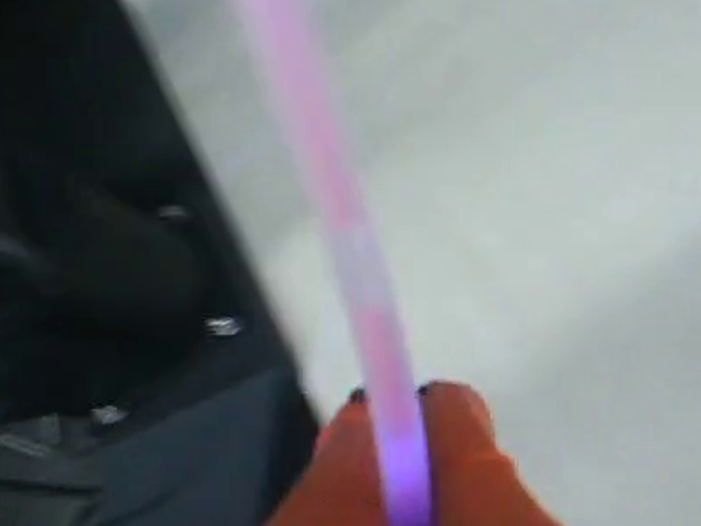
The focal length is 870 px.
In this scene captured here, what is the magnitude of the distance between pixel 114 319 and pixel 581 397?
0.20 metres

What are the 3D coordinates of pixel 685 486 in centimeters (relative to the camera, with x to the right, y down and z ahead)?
(11.8, 7.9, 30.6)

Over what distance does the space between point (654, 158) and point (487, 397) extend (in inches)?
4.76

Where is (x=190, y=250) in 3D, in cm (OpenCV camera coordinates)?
(-7.7, -0.6, 42.8)

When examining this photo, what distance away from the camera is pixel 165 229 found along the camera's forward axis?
42.0 cm

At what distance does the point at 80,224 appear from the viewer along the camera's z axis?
1.174 ft

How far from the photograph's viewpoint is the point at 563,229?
36.5cm

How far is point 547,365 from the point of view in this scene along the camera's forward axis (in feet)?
1.14

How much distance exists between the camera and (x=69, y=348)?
15.34 inches

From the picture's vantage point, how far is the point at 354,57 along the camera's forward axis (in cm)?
46.1

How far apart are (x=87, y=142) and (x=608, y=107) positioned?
311mm

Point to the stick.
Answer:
[312, 149]

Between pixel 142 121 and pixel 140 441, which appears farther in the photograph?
pixel 142 121

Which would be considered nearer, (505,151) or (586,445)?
(586,445)

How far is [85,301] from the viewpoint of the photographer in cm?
36.6

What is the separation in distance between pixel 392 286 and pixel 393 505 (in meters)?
0.31

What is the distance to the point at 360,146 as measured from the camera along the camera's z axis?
43.6 centimetres

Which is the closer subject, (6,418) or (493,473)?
(493,473)
